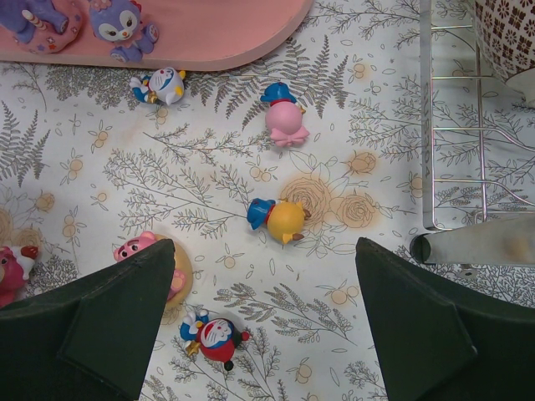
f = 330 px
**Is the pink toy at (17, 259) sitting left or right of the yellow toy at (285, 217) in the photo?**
Left.

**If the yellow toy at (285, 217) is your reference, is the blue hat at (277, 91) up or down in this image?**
Up.

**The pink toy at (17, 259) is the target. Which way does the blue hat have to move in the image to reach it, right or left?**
Left.

